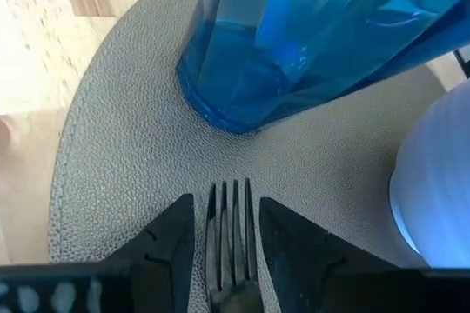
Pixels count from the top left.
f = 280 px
Operator: quick depth q: does the white ribbed bowl at (x=442, y=200) need to go farther from the cam or closer to the cam to get to the blue faceted plastic cup at (x=306, y=52)?
Robot: Closer
Operator: On the image's horizontal axis, does the white ribbed bowl at (x=442, y=200) fall left or right of the dark metal fork at (x=238, y=247)?
Robot: Right
Operator: In the picture, would the white ribbed bowl at (x=442, y=200) be moved right or left to get to the round grey textured placemat at (x=124, y=182)?
Robot: Left
